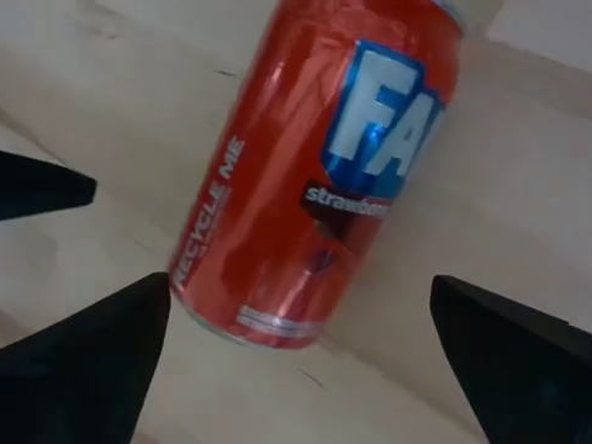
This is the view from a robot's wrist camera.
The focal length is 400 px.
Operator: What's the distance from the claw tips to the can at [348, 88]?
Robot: Approximately 59 millimetres.
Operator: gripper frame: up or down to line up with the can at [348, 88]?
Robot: Up.
